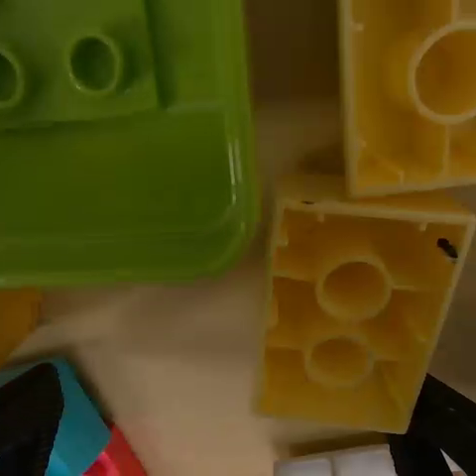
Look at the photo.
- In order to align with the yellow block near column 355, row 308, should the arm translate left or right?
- right
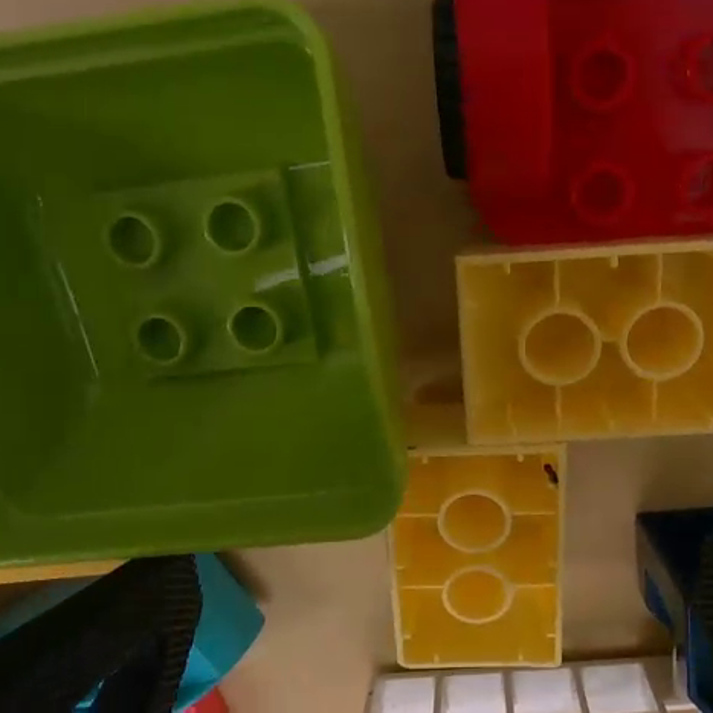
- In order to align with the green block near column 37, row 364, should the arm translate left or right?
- left
